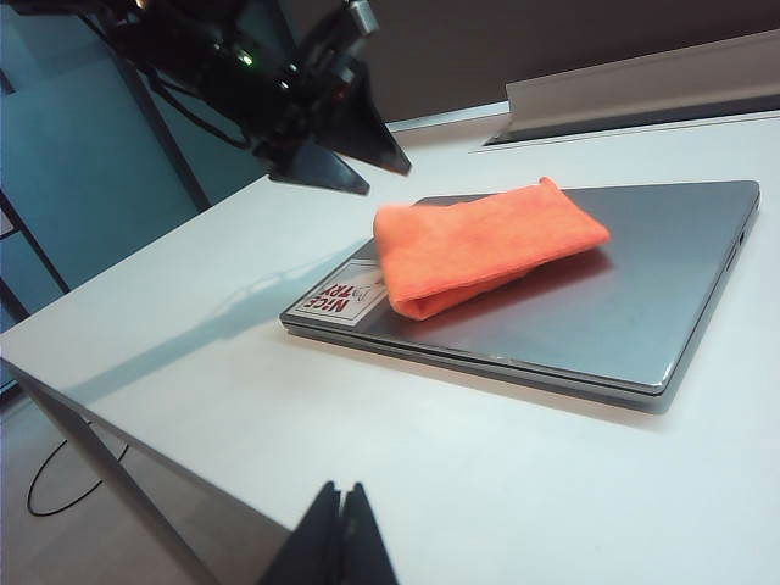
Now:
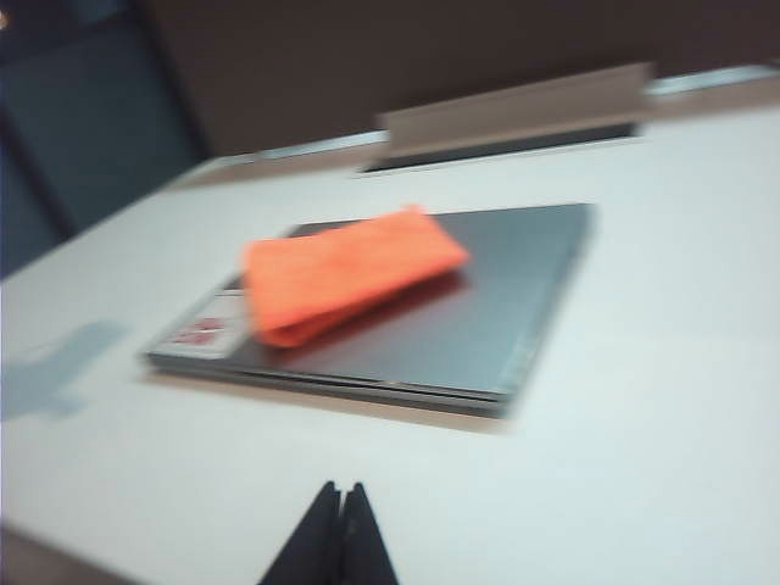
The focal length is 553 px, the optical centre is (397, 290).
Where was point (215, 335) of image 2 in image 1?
[346, 303]
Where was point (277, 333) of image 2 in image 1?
[406, 304]
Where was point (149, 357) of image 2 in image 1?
[285, 319]
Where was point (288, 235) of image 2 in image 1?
[411, 208]
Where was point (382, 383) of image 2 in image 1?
[516, 363]
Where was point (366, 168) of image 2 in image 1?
[486, 141]
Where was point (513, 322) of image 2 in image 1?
[663, 308]
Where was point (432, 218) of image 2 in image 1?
[567, 194]
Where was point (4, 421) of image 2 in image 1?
[155, 369]
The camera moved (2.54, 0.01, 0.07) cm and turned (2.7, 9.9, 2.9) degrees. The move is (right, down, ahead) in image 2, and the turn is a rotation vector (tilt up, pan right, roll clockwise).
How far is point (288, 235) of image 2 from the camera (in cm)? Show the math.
In image 1: (411, 208)
Lens distortion: small
Without the rotation = (411, 208) rotated by (-2.7, -9.9, -2.9) degrees = (312, 236)
Parallax in x = 312 - 288 = 24 px
Pixels from centre = 312 - 397 = -85 px
Depth = (focal length * move right - pixels from centre * move ahead) / parallax = (553 * 2.54 - (-85) * 0.07) / 24 = (1404.62 - (-5.95)) / 24 = 1410.57 / 24 = 58.8 cm
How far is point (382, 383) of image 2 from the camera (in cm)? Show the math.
In image 1: (516, 363)
Lens distortion: small
Without the rotation = (516, 363) rotated by (-2.7, -9.9, -2.9) degrees = (423, 384)
Parallax in x = 423 - 382 = 41 px
Pixels from centre = 423 - 397 = 26 px
Depth = (focal length * move right - pixels from centre * move ahead) / parallax = (553 * 2.54 - 26 * 0.07) / 41 = (1404.62 - 1.82) / 41 = 1402.8 / 41 = 34.2 cm
